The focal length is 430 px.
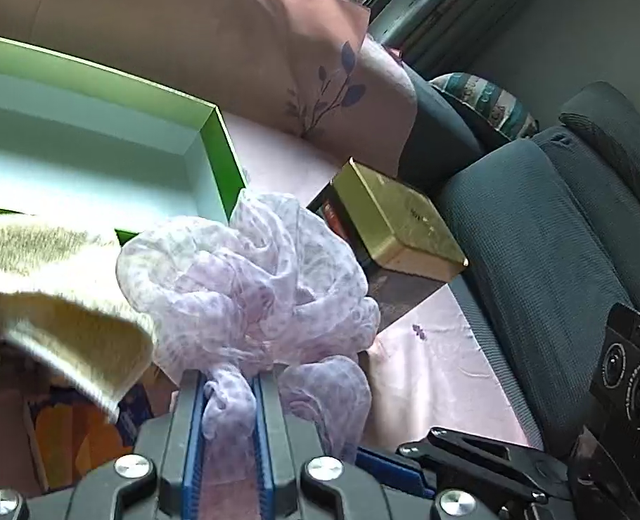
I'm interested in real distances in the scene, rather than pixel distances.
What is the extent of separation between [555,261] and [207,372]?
0.94 m

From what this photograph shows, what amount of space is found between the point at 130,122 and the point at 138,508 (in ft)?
1.30

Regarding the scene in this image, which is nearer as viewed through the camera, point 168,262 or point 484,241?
point 168,262

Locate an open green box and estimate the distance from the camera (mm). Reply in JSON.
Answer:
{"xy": [65, 146], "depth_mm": 334}

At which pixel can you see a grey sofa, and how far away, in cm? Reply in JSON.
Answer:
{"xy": [570, 224], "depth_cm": 90.5}

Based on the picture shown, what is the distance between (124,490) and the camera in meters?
0.07

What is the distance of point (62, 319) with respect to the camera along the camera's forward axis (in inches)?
6.39

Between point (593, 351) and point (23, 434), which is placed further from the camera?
point (593, 351)

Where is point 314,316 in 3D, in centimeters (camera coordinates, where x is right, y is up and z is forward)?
(-0.1, -1.7, 12.9)

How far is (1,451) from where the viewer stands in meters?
0.16

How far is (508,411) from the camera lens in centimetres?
66.3

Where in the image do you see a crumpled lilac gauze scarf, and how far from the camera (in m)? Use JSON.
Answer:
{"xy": [253, 279], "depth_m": 0.120}

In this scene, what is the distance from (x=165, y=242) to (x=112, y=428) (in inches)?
5.31

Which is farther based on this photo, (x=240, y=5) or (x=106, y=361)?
(x=240, y=5)

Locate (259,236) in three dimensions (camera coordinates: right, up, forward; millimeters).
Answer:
(-18, 7, 130)

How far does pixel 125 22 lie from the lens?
0.46 m

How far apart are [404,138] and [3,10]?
764mm

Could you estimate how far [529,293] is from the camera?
84.8 centimetres

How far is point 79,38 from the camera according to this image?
0.44 meters

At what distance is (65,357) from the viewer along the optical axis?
160 mm

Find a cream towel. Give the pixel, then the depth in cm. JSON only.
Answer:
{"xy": [36, 274], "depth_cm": 16.4}
